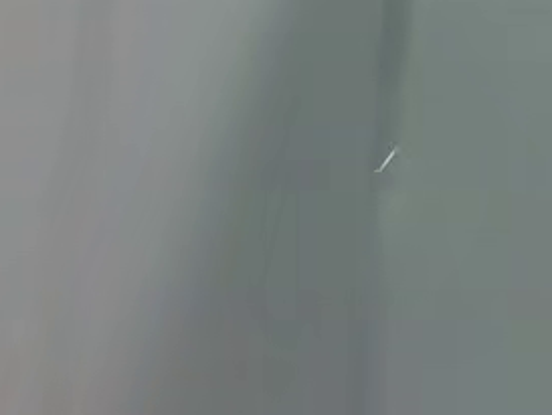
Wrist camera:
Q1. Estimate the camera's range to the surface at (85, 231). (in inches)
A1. About 21.3 in

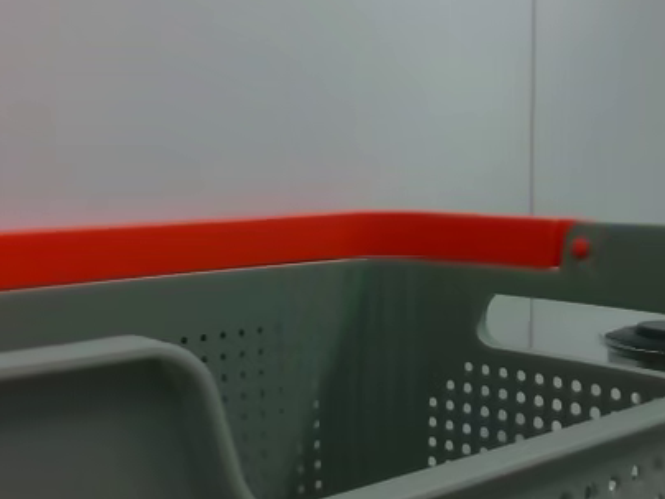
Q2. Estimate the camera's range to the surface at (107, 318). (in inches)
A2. About 17.1 in

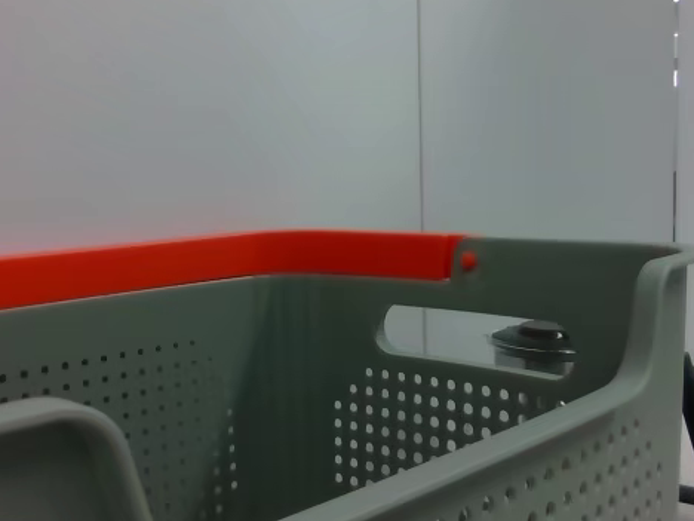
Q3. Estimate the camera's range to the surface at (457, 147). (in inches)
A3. About 26.3 in

